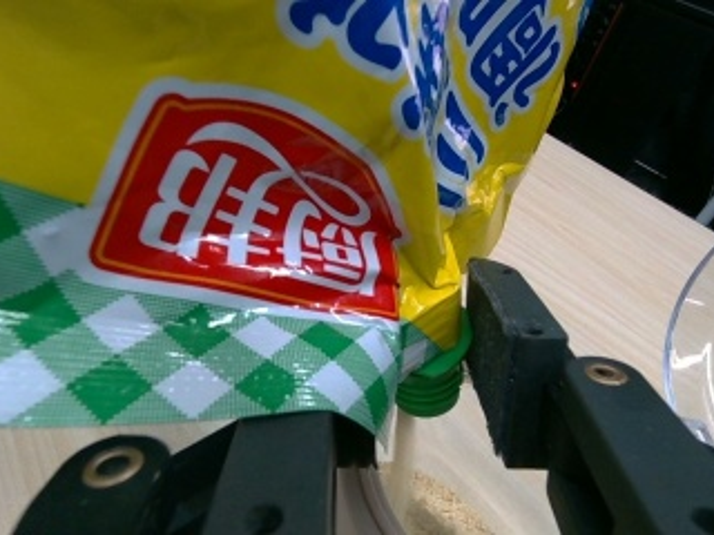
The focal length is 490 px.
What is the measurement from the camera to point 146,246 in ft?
0.215

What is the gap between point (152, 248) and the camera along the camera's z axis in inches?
2.60

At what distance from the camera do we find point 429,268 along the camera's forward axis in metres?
0.090

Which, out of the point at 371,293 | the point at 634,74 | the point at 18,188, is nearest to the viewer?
the point at 18,188

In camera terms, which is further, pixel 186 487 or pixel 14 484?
pixel 14 484

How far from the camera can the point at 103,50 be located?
67 mm

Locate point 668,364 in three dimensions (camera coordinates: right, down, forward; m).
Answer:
(0.085, 0.027, 0.128)

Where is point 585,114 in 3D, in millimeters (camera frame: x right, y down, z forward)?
(897, -599, 1847)

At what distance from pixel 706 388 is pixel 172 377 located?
0.438ft

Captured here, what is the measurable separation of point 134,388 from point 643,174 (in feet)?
6.807

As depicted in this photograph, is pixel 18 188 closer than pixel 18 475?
Yes

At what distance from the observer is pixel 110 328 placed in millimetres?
63

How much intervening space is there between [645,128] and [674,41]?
10.80 inches

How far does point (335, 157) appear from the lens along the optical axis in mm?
75

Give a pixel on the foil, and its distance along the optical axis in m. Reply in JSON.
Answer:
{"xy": [242, 168], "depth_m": 0.068}

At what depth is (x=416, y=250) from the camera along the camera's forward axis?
88 mm

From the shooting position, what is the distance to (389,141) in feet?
0.245

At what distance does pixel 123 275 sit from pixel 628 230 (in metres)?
0.453
